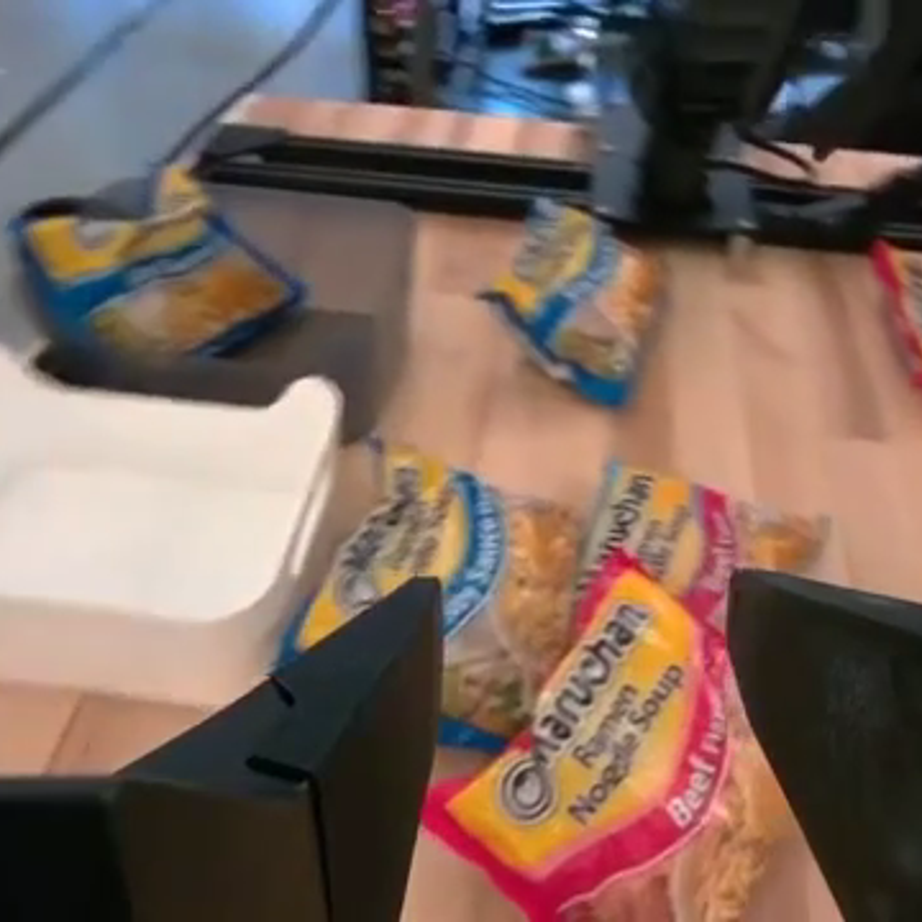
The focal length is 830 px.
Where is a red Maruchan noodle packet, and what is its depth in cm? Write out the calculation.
Position in the image: (621, 820)
Edges: (535, 704), (759, 876)
Size in pixels = √((759 - 535)² + (876 - 704)²) = 282 px
Physical size ≈ 9.9 cm
Depth = focal length × physical size / size in pixels = 830 × 9.9 / 282 = 29.1 cm
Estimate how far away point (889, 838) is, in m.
0.07
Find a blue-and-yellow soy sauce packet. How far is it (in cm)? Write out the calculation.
Position in the image: (149, 280)
Edges: (37, 304), (252, 245)
Size in pixels = √((252 - 37)² + (304 - 245)²) = 223 px
Physical size ≈ 12.6 cm
Depth = focal length × physical size / size in pixels = 830 × 12.6 / 223 = 46.9 cm
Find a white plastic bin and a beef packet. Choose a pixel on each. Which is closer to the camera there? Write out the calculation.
White plastic bin: at (75, 554), depth ≈ 40.3 cm
Beef packet: at (577, 295), depth ≈ 51.3 cm
Depths: 40.3 < 51.3
Closer: white plastic bin
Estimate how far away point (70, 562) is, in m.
0.40
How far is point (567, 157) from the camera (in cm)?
70.8
